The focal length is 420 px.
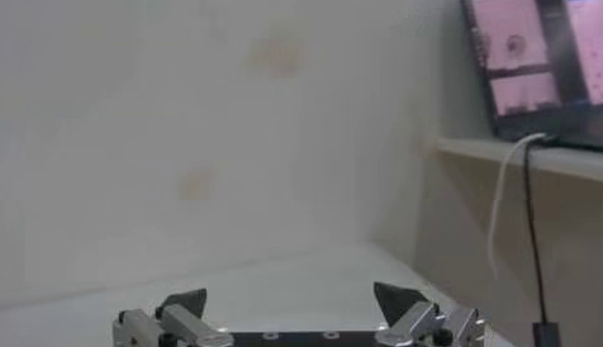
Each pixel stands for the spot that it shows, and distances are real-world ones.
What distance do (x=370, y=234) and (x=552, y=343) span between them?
12.28 inches

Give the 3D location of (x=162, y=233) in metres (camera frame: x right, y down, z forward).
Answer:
(-0.216, 0.093, 0.630)

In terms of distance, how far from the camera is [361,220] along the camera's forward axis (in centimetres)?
71.8

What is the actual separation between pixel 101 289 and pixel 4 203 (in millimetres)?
187

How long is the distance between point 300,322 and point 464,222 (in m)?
0.42

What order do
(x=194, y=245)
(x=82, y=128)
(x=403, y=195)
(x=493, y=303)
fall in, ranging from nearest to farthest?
(x=82, y=128) → (x=194, y=245) → (x=403, y=195) → (x=493, y=303)

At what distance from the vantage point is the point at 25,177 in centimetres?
56.6

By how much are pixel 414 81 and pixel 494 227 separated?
0.31 meters

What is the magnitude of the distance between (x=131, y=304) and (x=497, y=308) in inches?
26.41

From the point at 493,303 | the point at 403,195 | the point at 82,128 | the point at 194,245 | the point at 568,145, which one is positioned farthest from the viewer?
the point at 493,303

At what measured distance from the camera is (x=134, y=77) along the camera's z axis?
1.929ft

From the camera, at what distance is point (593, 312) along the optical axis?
0.84 meters

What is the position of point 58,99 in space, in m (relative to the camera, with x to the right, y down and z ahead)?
(-0.339, -0.104, 0.564)

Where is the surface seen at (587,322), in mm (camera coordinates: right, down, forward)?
(564, 295, 844)

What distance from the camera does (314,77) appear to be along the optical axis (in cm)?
66.1

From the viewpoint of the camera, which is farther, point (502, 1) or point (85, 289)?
point (502, 1)

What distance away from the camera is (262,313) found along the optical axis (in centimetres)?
50.8

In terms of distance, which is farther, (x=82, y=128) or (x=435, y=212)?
(x=435, y=212)

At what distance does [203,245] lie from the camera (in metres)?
0.65

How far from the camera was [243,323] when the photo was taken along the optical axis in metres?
0.49

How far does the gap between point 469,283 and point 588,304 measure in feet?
0.84

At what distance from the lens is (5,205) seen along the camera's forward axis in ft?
1.85

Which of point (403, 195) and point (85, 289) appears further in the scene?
point (403, 195)
